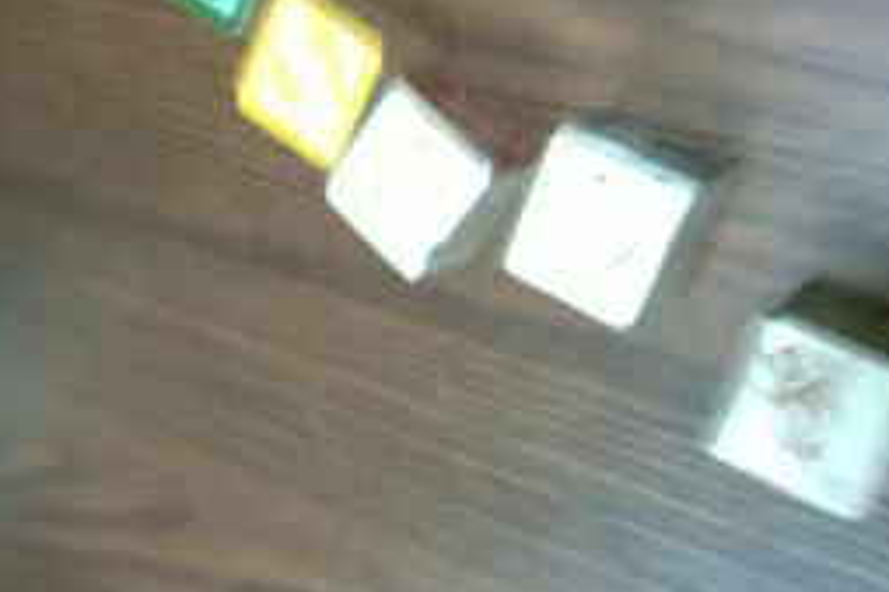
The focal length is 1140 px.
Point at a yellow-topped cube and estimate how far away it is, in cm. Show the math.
Location: (313, 50)
Edges: (273, 135), (339, 3)
Apparent span = sqrt((339 - 273)^2 + (135 - 3)^2) = 148 px
Actual span ≈ 3.2 cm
Depth = focal length * actual span / apparent span = 1140 * 3.2 / 148 = 24.6 cm
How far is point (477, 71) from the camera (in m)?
0.260
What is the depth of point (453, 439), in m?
0.293
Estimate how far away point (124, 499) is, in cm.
37.3
